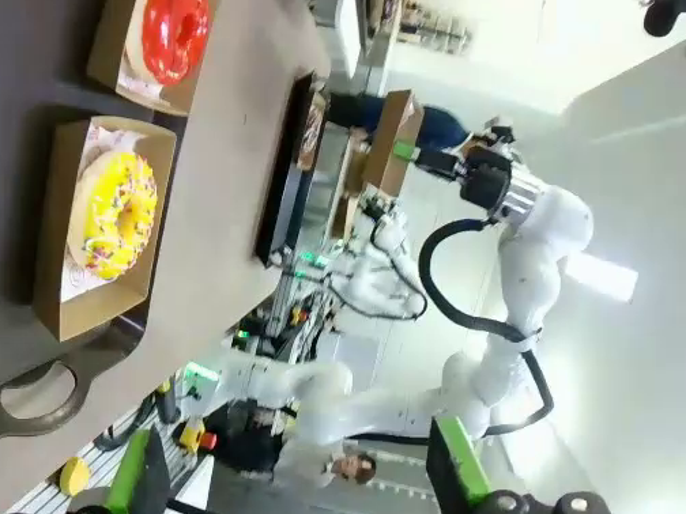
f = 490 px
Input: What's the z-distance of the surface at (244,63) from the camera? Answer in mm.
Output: About 617 mm
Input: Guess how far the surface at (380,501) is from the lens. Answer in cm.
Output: About 451.1 cm
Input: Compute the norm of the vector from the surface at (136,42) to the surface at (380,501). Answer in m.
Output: About 4.971 m
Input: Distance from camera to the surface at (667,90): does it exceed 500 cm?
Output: No
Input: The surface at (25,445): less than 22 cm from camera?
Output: No
